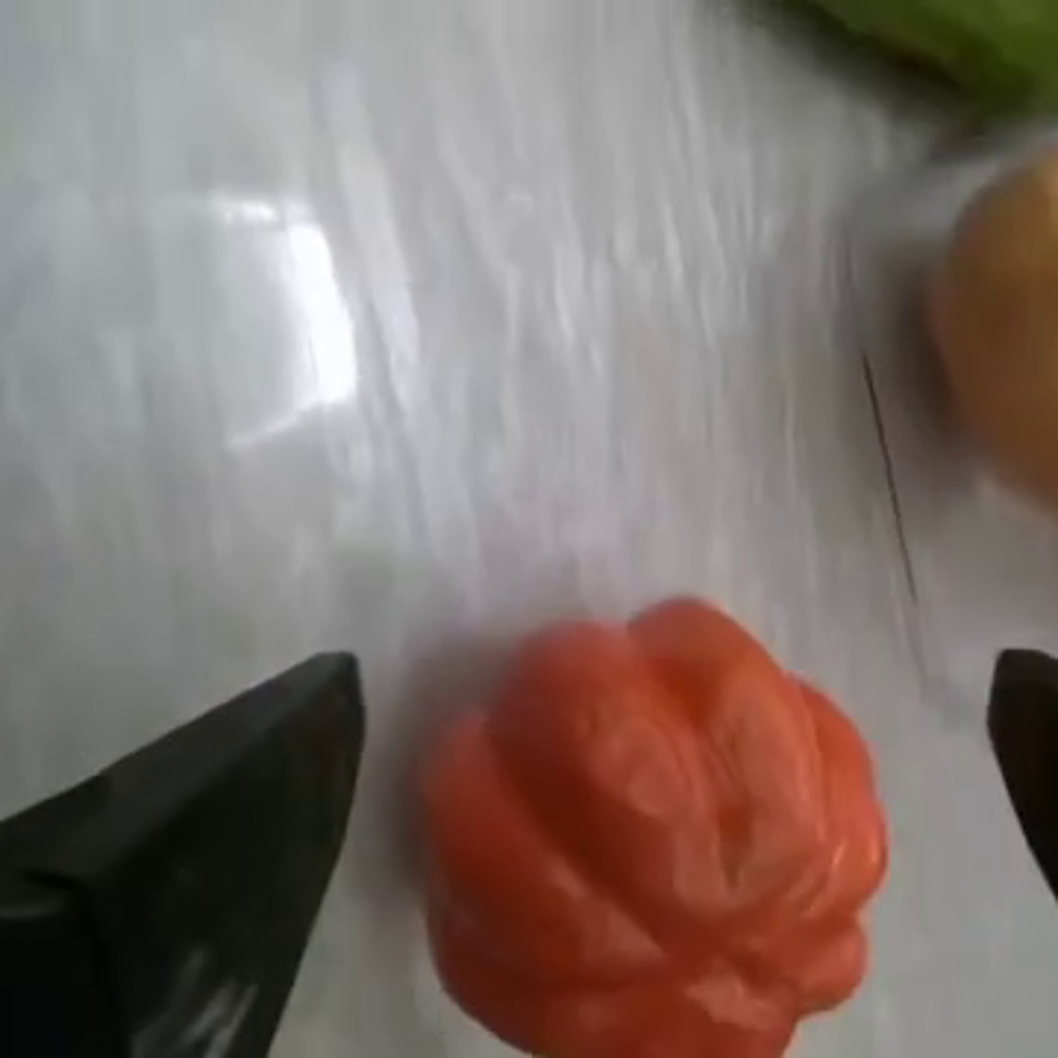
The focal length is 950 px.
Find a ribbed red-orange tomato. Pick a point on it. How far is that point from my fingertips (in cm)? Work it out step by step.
Where the fingertips would meet: pixel (680, 699), depth ≈ 10.9 cm
Ribbed red-orange tomato: pixel (653, 839), depth ≈ 14.1 cm
Ahead = object depth - fingertip depth = 14.1 - 10.9 = 3.2 cm
Right of the fingertips ≈ -0.1 cm
Down from the fingertips ≈ 2.6 cm
Straight-line distance = √(ahead² + right² + down²) = √(3.2² + (-0.1)² + 2.6²) = 4.1 cm
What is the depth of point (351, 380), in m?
0.175
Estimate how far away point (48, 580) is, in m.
0.153
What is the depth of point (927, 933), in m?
0.249
